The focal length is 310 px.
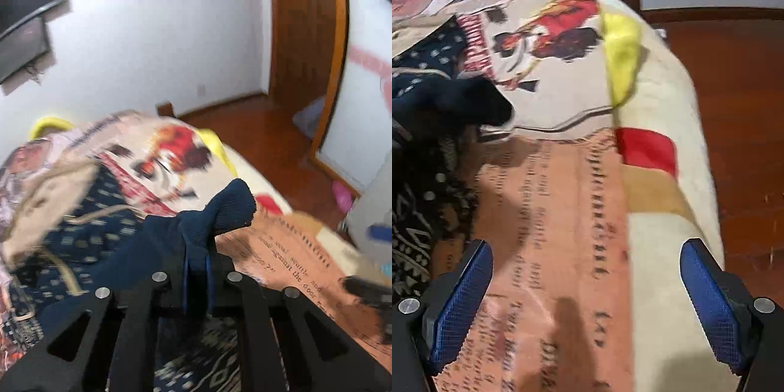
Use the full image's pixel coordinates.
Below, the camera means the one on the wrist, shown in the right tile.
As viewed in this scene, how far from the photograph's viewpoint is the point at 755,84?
1056mm

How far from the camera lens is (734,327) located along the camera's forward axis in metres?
0.07

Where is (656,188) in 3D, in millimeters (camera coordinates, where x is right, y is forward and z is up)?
(54, 238, 5)

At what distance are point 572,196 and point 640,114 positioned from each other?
0.19 metres

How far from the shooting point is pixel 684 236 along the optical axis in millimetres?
214

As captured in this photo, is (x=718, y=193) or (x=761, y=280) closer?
(x=761, y=280)

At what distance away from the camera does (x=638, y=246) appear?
205 mm

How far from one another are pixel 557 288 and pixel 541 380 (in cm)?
6.0

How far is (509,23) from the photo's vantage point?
1.329 ft

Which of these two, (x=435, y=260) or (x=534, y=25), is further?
(x=534, y=25)

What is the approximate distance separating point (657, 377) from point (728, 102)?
3.573 ft

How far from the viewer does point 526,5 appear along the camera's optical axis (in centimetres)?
42.5

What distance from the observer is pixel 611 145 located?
289 mm

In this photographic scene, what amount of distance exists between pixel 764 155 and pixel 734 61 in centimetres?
52.0

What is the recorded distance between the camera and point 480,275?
0.10 meters

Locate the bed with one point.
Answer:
(662, 133)

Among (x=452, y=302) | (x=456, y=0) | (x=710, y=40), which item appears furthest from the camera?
(x=710, y=40)

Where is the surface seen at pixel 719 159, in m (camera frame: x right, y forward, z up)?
(0.417, 0.906, 0.107)
